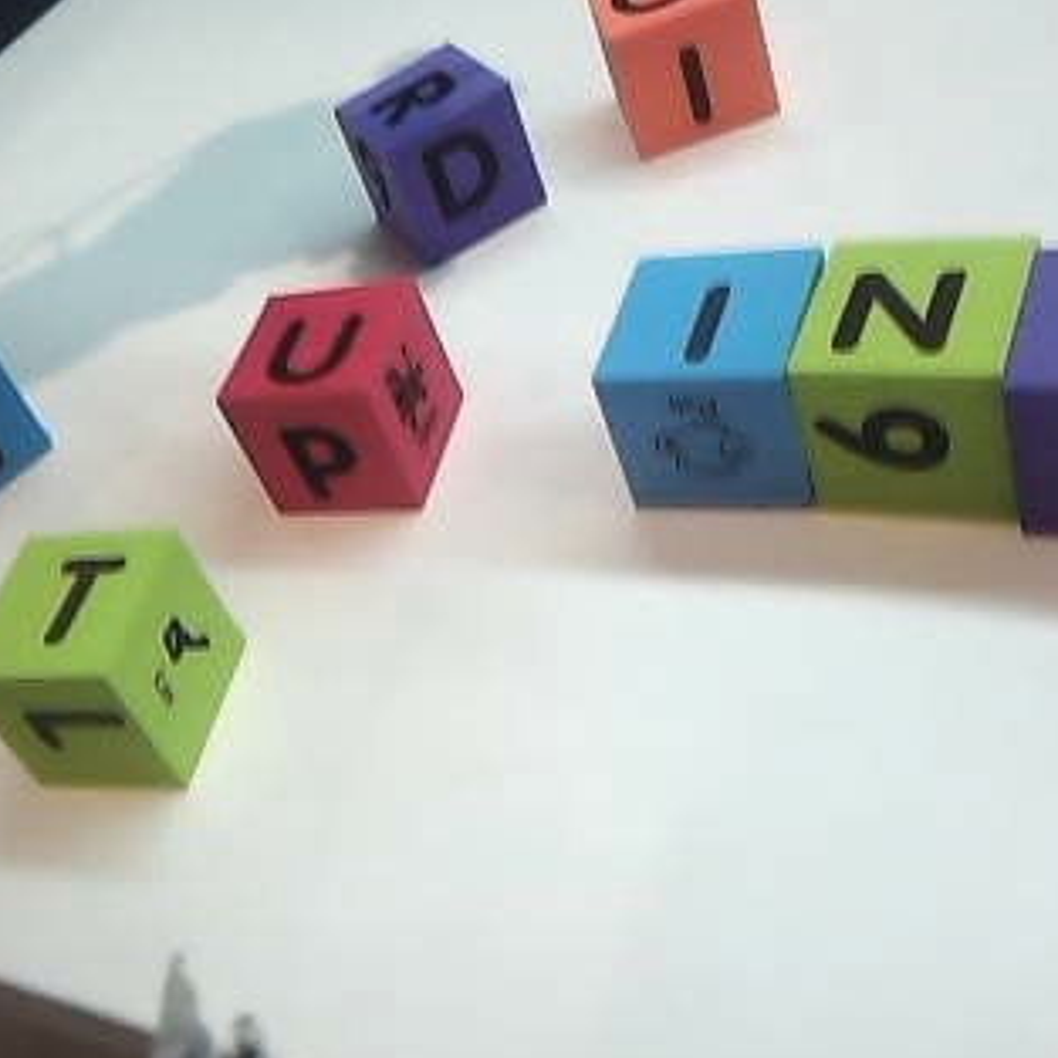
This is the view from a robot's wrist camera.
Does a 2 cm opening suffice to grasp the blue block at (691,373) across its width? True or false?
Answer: False.
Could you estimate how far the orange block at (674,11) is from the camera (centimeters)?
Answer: Around 52.2 cm.
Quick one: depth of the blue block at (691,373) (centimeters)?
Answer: Around 38.7 cm.
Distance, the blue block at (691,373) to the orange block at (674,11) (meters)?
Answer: Around 0.189 m.
